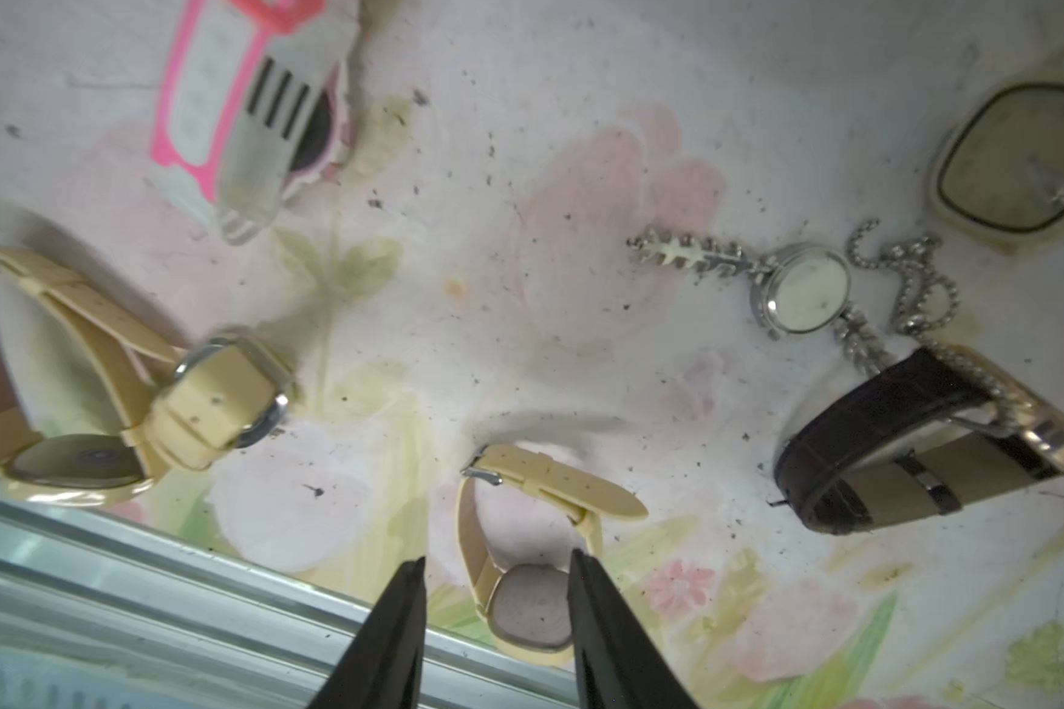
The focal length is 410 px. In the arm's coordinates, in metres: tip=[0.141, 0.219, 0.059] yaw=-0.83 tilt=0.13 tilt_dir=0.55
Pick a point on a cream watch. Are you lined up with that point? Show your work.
Cream watch: at (525, 610)
Spot straight below the gripper: (492, 477)
Offset right in the picture ≈ 0.012 m
Offset up in the picture ≈ -0.053 m
Picture right, in the arm's axes = (cos(yaw), sin(yaw)) = (cos(-0.83), sin(-0.83)) = (0.675, -0.738)
Picture up, in the arm's axes = (-sin(yaw), cos(yaw)) = (0.738, 0.675)
Move = offset right * picture right + offset up * picture up = 0.012 * (0.675, -0.738) + (-0.053) * (0.738, 0.675) = (-0.031, -0.045) m
Goal = tip + move = (0.141, 0.219) + (-0.031, -0.045) = (0.110, 0.174) m
Distance to move = sqrt((-0.031)^2 + (-0.045)^2) = 0.055 m
Lined up (within 0.02 m)? 0.055 >= 0.02, so no
